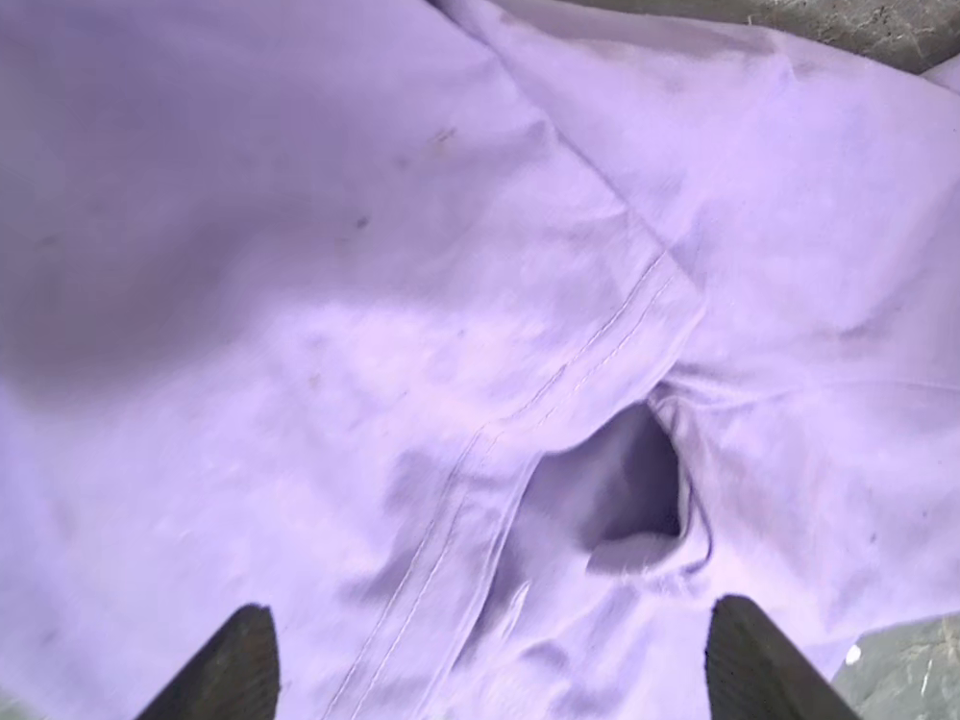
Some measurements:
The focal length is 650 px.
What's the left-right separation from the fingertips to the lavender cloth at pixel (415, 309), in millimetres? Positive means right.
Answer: -18
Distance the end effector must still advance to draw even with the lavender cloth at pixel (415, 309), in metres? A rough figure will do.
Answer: 0.08
